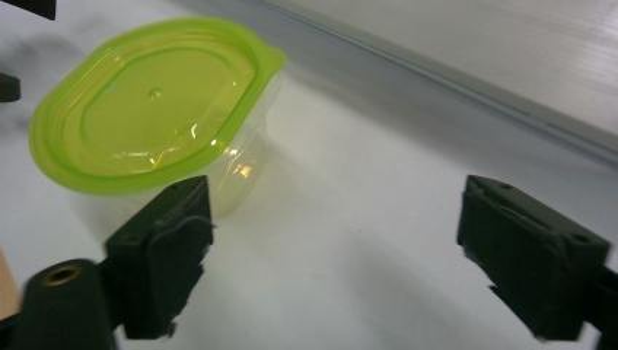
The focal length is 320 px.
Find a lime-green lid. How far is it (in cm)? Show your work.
Pixel: (137, 120)
Endpoints: (66, 186), (239, 25)
Apparent span = √((239 − 66)² + (186 − 25)²) = 236 px
True span ≈ 10.2 cm
Distance from the camera = focal length × true span / apparent span = 320 × 10.2 / 236 = 13.8 cm
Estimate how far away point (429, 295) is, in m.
0.137
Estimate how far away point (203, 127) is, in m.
0.129
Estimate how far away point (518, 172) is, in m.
0.160
